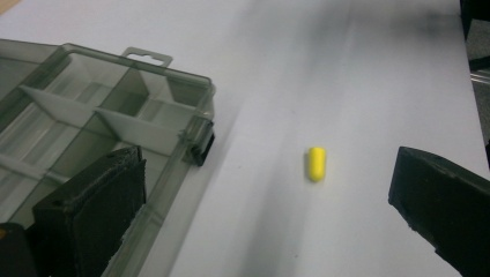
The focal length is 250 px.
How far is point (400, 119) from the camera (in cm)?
22.0
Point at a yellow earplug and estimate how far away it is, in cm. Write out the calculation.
Pixel: (317, 152)
Edge pixels: (317, 147), (317, 181)
Span in pixels = 181 - 147 = 34 px
True span ≈ 2.6 cm
Depth = focal length × true span / span in pixels = 250 × 2.6 / 34 = 19.1 cm
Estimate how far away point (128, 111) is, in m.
0.200
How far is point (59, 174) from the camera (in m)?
0.145
